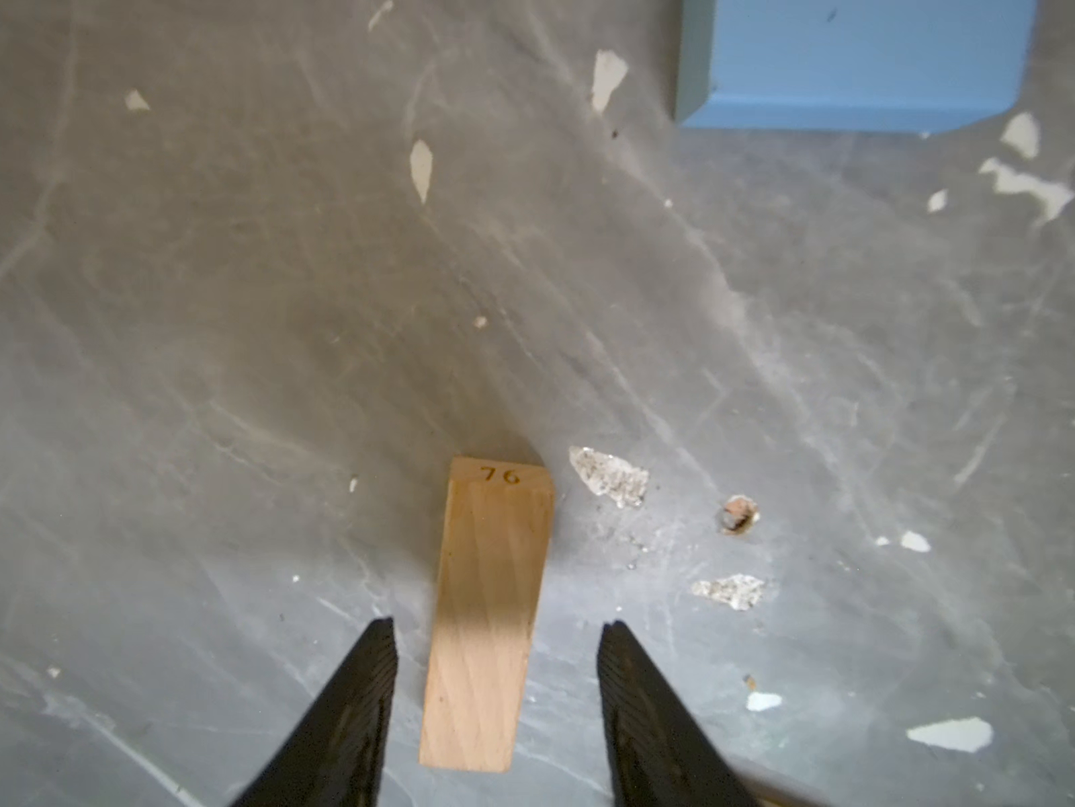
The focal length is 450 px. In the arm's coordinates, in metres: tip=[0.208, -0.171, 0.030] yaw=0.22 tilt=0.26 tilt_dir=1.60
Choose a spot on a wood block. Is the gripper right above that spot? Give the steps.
Wood block: at (497, 494)
Where the gripper would land: (487, 612)
Offset right in the image ~ 0.003 m
Offset up in the image ~ 0.028 m
Image right, in the arm's axes = (cos(yaw), sin(yaw)) = (cos(0.22), sin(0.22)) = (0.976, 0.218)
Image up, in the arm's axes = (-sin(yaw), cos(yaw)) = (-0.218, 0.976)
Move = offset right * image right + offset up * image up = 0.003 * (0.976, 0.218) + 0.028 * (-0.218, 0.976) = (-0.003, 0.028) m
Goal = tip + move = (0.208, -0.171) + (-0.003, 0.028) = (0.205, -0.143) m
Distance to move = sqrt((-0.003)**2 + 0.028**2) = 0.028 m
Lined up (within 0.02 m)? 0.028 >= 0.02, so no
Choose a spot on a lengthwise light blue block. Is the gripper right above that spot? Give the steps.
Lengthwise light blue block: at (860, 65)
Where the gripper would land: (487, 612)
Offset right in the image ~ 0.072 m
Offset up in the image ~ 0.108 m
Image right, in the arm's axes = (cos(yaw), sin(yaw)) = (cos(0.22), sin(0.22)) = (0.976, 0.218)
Image up, in the arm's axes = (-sin(yaw), cos(yaw)) = (-0.218, 0.976)
Move = offset right * image right + offset up * image up = 0.072 * (0.976, 0.218) + 0.108 * (-0.218, 0.976) = (0.047, 0.121) m
Goal = tip + move = (0.208, -0.171) + (0.047, 0.121) = (0.255, -0.050) m
Distance to move = sqrt(0.047**2 + 0.121**2) = 0.130 m
Lined up (within 0.02 m)? 0.130 >= 0.02, so no
